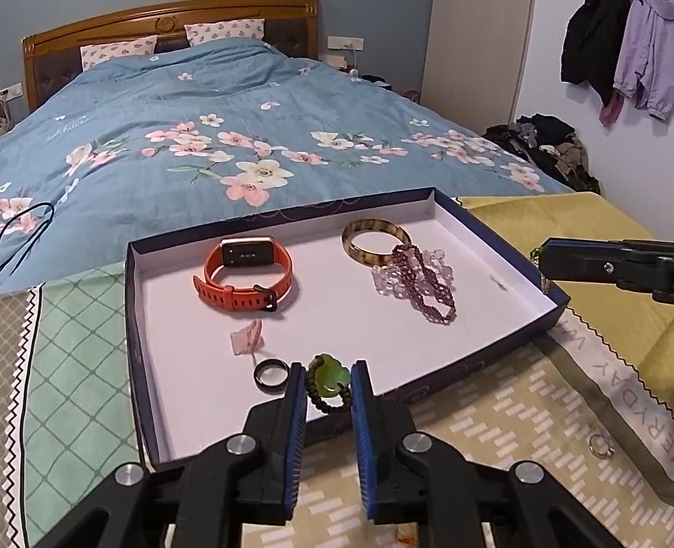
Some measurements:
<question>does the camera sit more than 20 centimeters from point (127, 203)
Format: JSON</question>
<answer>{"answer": true}</answer>
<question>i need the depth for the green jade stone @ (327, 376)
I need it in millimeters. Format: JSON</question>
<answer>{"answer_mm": 125}</answer>
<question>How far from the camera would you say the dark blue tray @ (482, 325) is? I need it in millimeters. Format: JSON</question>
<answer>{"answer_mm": 260}</answer>
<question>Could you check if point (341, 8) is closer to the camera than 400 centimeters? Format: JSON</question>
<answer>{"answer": true}</answer>
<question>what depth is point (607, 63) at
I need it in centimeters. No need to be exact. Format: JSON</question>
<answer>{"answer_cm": 103}</answer>
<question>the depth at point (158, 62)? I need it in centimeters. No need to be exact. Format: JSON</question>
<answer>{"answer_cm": 143}</answer>
